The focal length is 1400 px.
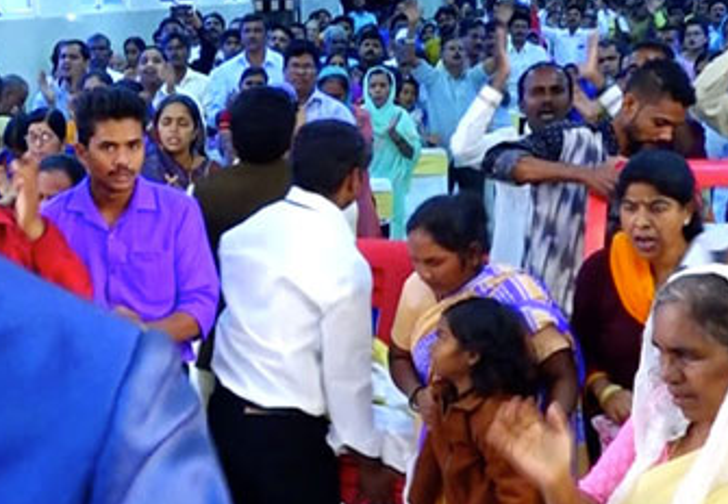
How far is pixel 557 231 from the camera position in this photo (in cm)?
411

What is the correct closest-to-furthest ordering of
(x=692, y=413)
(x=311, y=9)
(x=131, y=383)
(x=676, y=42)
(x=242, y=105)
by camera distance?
(x=131, y=383), (x=692, y=413), (x=242, y=105), (x=676, y=42), (x=311, y=9)

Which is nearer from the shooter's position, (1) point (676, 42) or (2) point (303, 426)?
(2) point (303, 426)

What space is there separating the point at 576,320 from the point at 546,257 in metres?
0.95

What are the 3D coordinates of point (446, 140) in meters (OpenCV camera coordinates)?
(0.55, -0.75, 9.50)

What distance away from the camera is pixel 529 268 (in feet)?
13.8

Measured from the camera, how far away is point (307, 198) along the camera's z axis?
3.17 meters

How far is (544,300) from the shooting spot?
2.99m

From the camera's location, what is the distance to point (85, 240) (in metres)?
3.38

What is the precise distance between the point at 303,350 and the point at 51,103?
5.78 m

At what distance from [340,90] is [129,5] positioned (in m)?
8.03

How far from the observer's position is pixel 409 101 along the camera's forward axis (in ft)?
29.5

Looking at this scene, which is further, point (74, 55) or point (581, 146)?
point (74, 55)

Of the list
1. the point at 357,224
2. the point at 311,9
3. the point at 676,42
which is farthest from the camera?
the point at 311,9

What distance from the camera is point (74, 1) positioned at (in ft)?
44.9

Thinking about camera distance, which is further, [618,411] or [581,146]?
[581,146]

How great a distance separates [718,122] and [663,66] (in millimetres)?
1098

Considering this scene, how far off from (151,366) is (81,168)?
3.65m

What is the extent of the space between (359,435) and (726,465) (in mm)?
1207

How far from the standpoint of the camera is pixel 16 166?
327 centimetres

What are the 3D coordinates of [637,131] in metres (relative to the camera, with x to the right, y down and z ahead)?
(0.84, -0.37, 4.36)

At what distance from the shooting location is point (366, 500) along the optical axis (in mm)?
3279

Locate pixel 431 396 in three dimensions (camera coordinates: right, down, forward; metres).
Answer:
(0.13, 0.28, 2.74)
